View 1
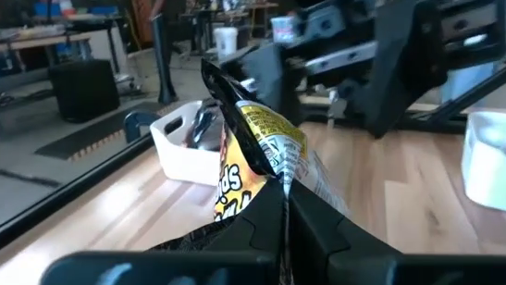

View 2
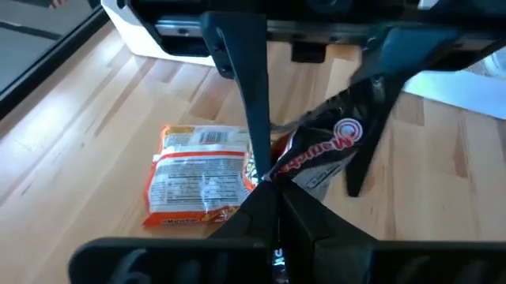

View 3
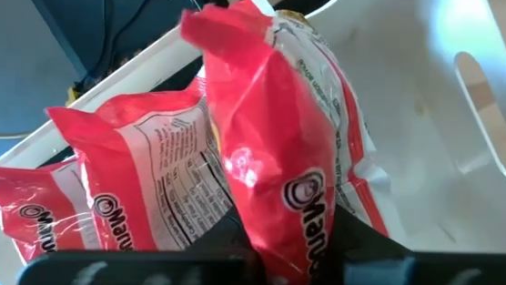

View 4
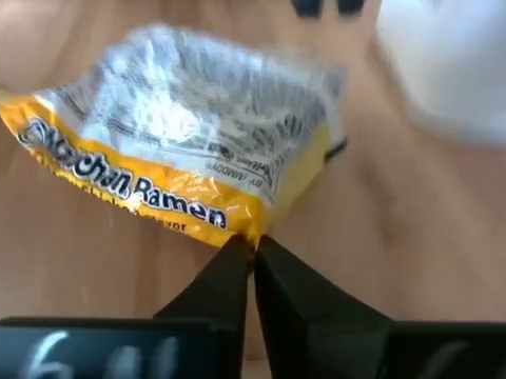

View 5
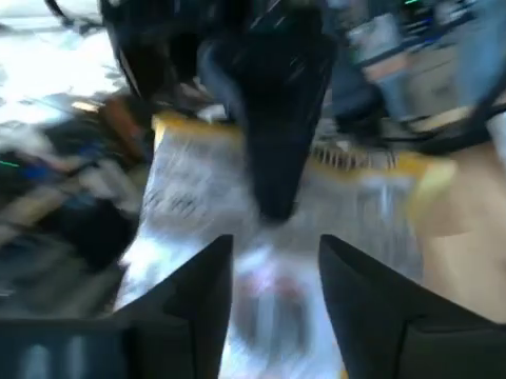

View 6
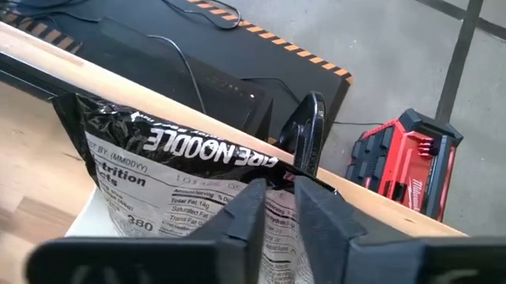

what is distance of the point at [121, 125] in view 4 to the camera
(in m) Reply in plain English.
It's 0.13 m away.

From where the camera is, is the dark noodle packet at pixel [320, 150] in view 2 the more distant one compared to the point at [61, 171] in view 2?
no

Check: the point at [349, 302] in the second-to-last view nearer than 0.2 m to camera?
yes

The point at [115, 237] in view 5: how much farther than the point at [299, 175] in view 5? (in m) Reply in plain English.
My estimate is 3.37 m.

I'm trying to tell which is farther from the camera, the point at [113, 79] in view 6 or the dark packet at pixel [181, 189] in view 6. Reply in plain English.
Probably the point at [113, 79] in view 6.

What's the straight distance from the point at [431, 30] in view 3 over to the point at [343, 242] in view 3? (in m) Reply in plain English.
~0.15 m

